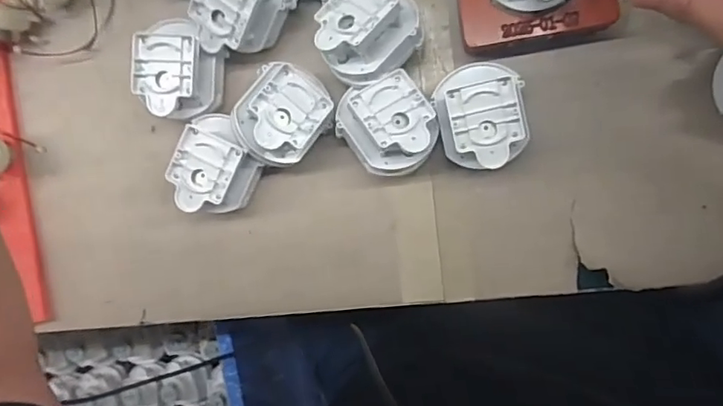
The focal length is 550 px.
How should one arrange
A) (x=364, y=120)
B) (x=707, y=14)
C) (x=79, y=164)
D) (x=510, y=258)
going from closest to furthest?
(x=707, y=14) < (x=364, y=120) < (x=510, y=258) < (x=79, y=164)

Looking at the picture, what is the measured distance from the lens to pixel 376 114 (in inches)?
14.22

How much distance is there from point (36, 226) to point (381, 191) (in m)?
0.284

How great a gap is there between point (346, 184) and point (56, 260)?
0.809 feet

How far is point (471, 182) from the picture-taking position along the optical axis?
1.326 ft

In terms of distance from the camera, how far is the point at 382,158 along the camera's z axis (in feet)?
1.234

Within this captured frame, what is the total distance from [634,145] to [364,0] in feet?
0.703

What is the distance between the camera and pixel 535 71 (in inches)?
15.27

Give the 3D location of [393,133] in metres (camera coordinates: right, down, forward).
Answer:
(0.021, -0.045, 0.359)

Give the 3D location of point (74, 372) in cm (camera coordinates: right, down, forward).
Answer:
(-39.8, 23.6, 76.9)

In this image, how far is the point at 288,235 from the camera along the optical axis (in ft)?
1.429

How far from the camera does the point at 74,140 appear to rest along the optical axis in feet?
1.464

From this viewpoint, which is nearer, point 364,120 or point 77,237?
point 364,120

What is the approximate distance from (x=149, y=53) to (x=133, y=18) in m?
0.077

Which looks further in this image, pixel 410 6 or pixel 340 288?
pixel 340 288

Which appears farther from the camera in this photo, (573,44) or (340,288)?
(340,288)

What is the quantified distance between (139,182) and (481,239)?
268mm

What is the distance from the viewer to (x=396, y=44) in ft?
1.204

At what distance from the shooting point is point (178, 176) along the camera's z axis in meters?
0.387

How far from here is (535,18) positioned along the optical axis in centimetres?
36.7

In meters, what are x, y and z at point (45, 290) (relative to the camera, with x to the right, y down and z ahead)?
(-0.257, 0.071, 0.451)

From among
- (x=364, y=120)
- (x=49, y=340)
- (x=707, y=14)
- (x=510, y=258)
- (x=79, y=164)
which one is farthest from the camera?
(x=49, y=340)

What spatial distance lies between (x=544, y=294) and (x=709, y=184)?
135 millimetres
